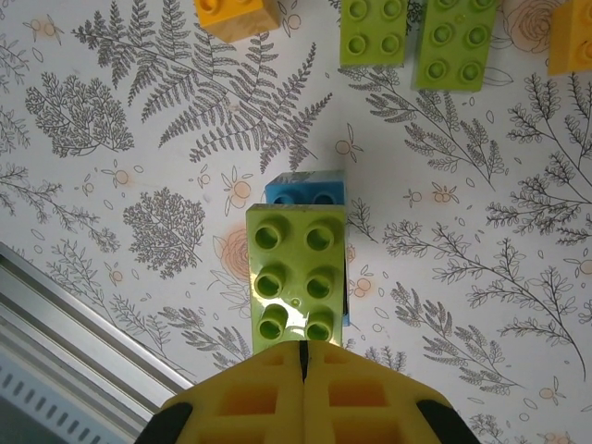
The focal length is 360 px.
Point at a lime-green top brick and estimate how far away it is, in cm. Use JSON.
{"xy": [296, 273], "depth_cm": 13.1}
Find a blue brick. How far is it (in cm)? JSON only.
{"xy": [305, 190], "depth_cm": 16.7}
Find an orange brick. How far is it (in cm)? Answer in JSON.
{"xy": [236, 14], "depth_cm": 16.5}
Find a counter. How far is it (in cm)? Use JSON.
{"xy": [139, 185], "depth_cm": 23.5}
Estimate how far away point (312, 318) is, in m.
0.13
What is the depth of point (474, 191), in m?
0.21
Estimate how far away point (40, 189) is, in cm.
24.6
